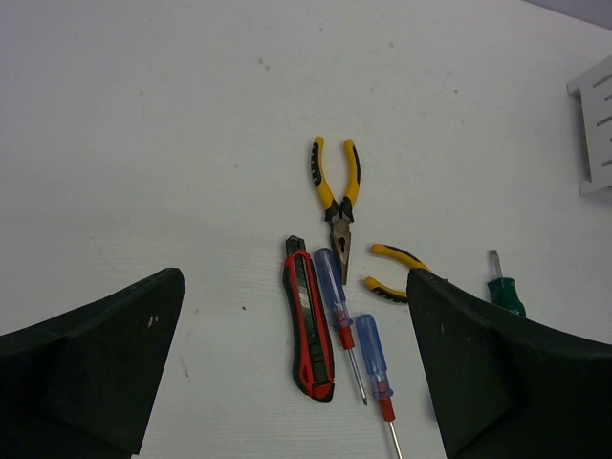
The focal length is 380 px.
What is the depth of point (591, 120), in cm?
52.0
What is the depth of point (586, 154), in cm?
54.0
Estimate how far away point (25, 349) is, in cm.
6.9
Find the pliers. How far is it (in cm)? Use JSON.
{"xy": [338, 215], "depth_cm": 39.7}
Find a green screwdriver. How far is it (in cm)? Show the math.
Location: (502, 287)
Opposite edges: (489, 290), (514, 281)
Size in pixels = √((514 − 489)² + (290 − 281)²) = 27 px
Real size ≈ 2.8 cm
Depth = focal length × real size ÷ size in pixels = 380 × 2.8 ÷ 27 = 39.4 cm
